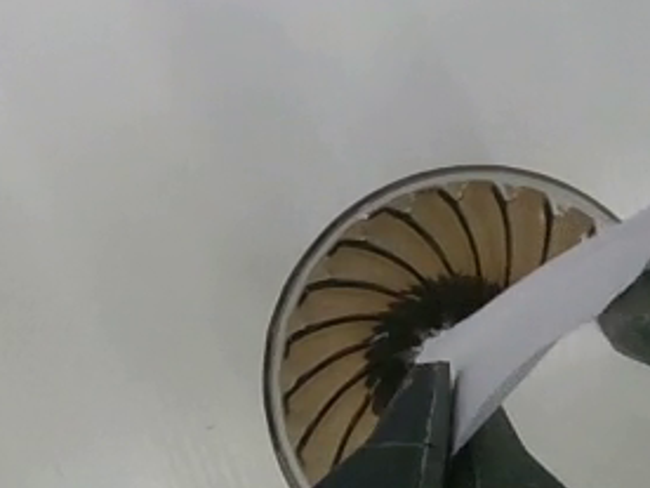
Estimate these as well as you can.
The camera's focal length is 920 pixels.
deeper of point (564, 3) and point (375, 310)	point (564, 3)
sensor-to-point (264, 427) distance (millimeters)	427
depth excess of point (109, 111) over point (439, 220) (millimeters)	192
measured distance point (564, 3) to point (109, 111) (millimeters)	223
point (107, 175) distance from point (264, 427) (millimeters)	137
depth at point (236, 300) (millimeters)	434
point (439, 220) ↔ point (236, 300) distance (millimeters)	199
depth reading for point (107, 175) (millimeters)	441
